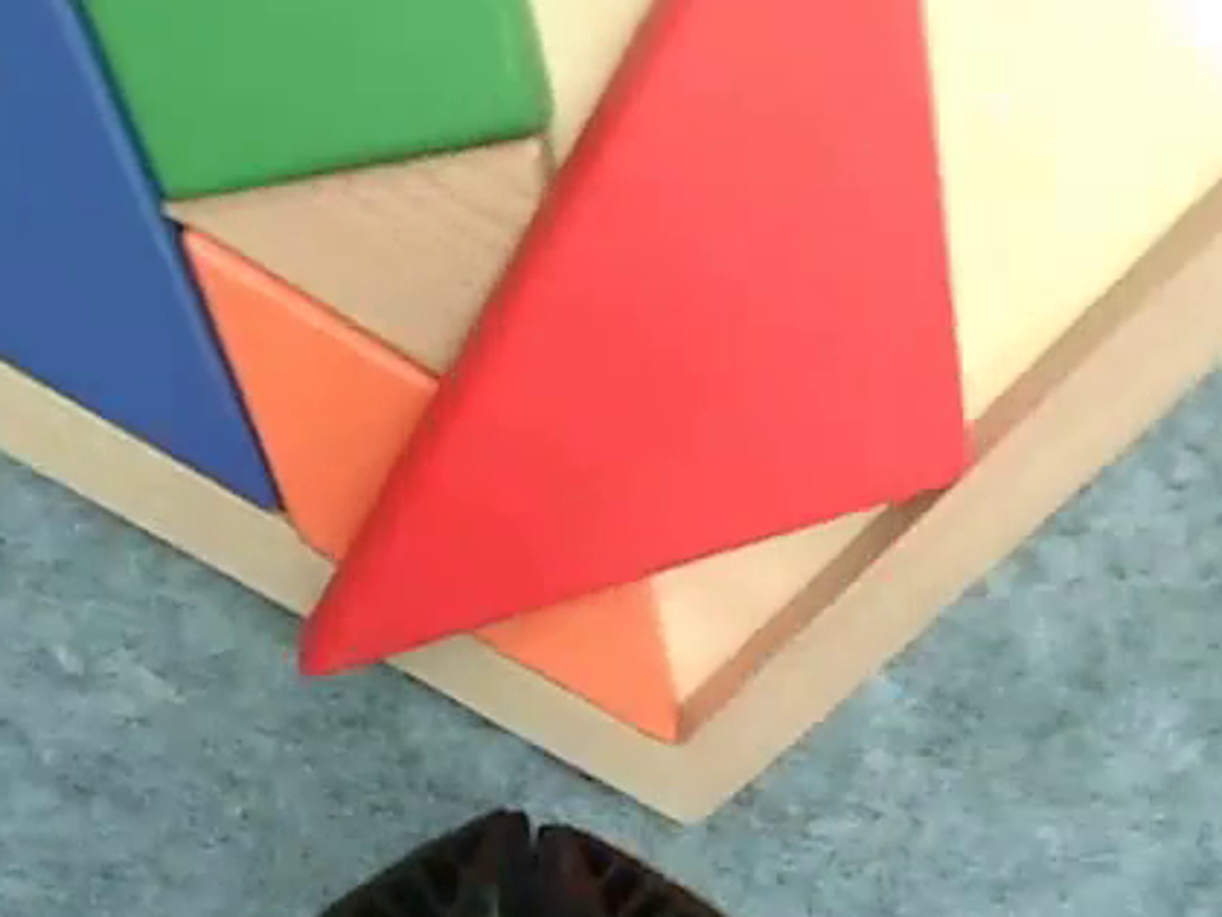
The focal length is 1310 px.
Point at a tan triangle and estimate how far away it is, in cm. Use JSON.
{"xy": [405, 243], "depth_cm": 11.9}
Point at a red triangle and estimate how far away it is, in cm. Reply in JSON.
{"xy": [711, 365], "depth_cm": 11.9}
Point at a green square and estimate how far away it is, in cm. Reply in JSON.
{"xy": [283, 45], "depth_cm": 10.7}
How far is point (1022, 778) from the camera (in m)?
0.164
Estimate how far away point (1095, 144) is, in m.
0.116
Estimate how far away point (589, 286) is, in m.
0.114
